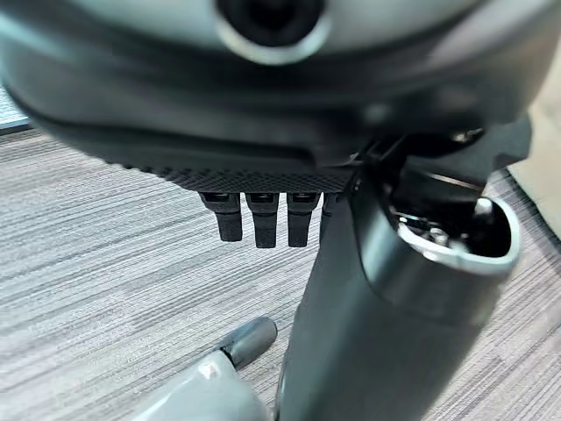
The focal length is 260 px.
Check: the surface at (74, 160) nearer than 0.9 m to camera? Yes or no?
Answer: yes
closer one? the surface at (234, 264) / the surface at (301, 217)
Answer: the surface at (301, 217)
Does the surface at (372, 201) sit beyond the 0.05 m mark from the camera? Yes or no?
Answer: yes
Depth check: which is nearer the camera, the surface at (486, 317) or the surface at (138, 297)?
Answer: the surface at (486, 317)
Where along the depth axis is the surface at (96, 280), counting from the camera, in m?
Answer: 0.533 m
